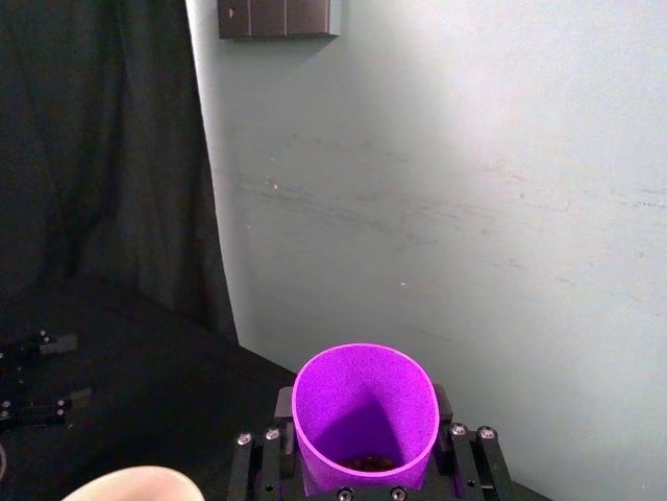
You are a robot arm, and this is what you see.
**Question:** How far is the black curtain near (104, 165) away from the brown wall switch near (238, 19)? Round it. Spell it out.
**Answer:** forty centimetres

